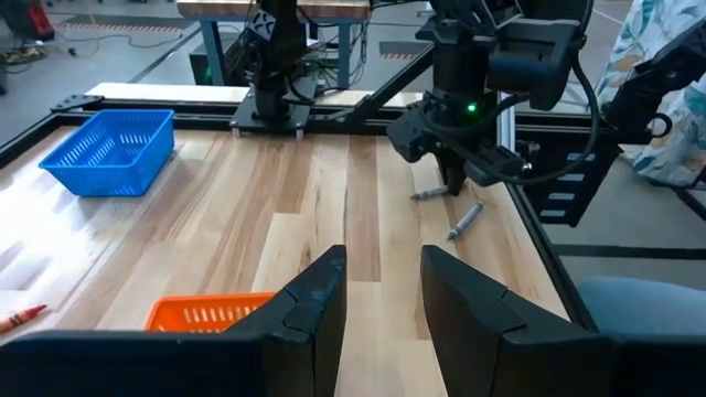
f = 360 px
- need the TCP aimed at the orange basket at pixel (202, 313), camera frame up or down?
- Camera frame says down.
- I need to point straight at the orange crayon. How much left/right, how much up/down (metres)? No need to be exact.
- Needs 0.32 m to the left and 0.16 m down to point at the orange crayon.
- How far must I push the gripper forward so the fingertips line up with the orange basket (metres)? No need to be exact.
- Looks like 0.15 m.
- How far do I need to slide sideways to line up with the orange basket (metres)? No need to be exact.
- Probably 0.14 m to the left.
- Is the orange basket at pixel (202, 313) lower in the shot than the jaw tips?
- Yes.
